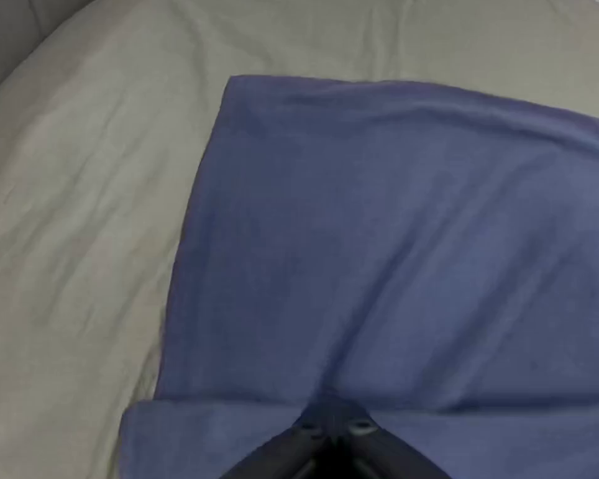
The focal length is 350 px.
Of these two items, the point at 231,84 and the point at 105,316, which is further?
the point at 231,84

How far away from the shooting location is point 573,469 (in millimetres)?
115

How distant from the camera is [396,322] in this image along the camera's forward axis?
17.1 cm

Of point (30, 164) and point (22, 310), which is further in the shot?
point (30, 164)

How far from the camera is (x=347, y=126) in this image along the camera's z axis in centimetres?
24.6

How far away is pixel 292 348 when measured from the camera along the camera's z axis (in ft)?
0.561

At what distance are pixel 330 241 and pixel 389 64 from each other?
20.8cm

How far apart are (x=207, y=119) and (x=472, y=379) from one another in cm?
25.8

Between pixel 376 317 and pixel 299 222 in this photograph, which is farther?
pixel 299 222

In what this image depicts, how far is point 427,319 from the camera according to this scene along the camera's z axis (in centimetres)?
17.1

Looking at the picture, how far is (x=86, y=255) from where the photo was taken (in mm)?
210

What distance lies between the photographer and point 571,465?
11.7 cm

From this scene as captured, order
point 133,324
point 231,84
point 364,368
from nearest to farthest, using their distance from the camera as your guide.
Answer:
point 364,368 < point 133,324 < point 231,84

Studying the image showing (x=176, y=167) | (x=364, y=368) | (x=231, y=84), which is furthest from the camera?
(x=231, y=84)

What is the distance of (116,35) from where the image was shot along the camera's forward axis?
401 millimetres

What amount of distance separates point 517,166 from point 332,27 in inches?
10.13

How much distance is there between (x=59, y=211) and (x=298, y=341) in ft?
0.678

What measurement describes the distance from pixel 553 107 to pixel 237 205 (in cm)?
29.7

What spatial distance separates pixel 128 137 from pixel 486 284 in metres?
0.285

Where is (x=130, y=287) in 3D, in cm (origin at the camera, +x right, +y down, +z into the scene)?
(-10.1, 2.8, 19.5)

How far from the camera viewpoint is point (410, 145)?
23.2 cm

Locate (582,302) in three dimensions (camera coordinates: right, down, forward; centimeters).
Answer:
(17.2, 3.7, 16.7)

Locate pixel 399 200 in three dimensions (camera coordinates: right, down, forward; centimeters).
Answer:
(6.1, -2.4, 20.9)
